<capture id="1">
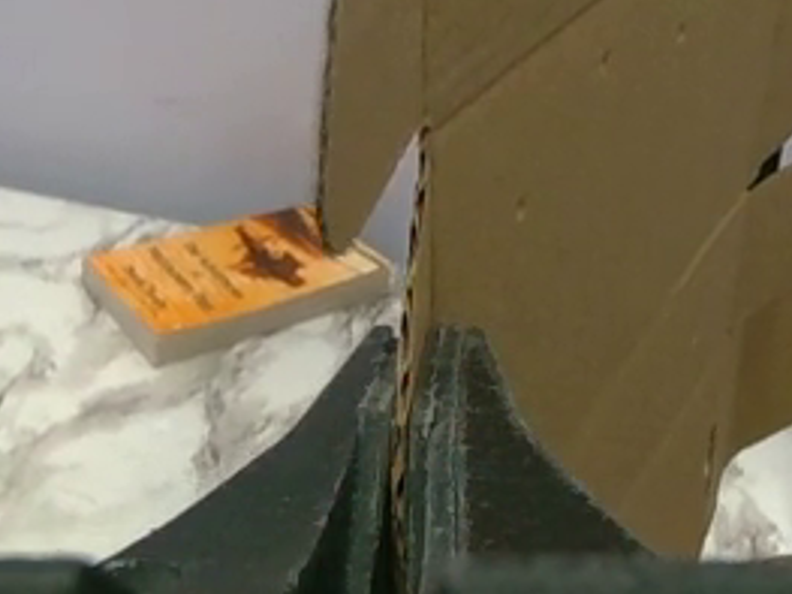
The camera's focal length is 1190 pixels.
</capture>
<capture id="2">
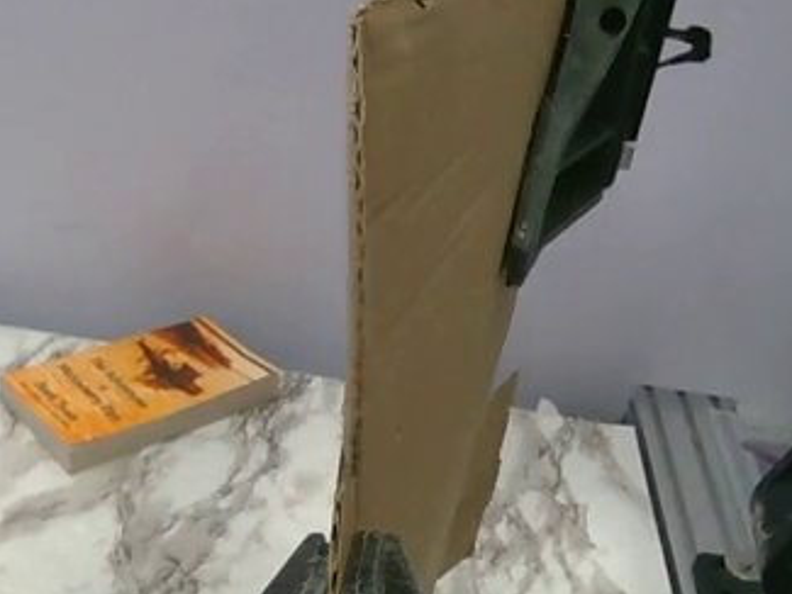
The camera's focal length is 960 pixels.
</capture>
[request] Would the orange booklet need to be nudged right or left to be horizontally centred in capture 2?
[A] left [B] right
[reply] B
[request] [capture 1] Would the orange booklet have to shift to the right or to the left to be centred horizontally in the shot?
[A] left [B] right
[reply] B
